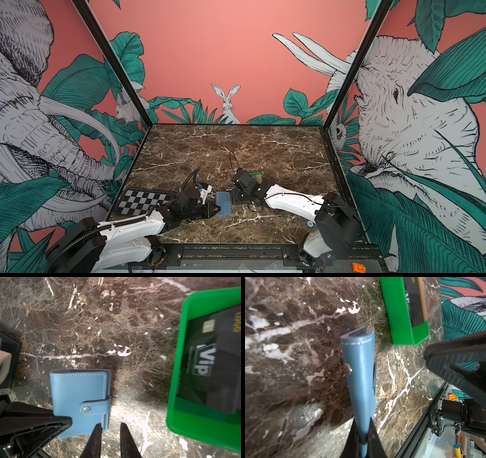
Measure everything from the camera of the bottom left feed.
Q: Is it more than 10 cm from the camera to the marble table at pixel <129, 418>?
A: Yep
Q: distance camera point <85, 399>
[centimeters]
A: 13.6 cm, roughly.
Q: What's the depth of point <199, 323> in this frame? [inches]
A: Roughly 4.8 in.
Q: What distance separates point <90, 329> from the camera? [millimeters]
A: The depth is 182 mm.
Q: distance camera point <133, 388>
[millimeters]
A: Maybe 160 mm.
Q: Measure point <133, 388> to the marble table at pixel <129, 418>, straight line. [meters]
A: Looks like 0.045 m.
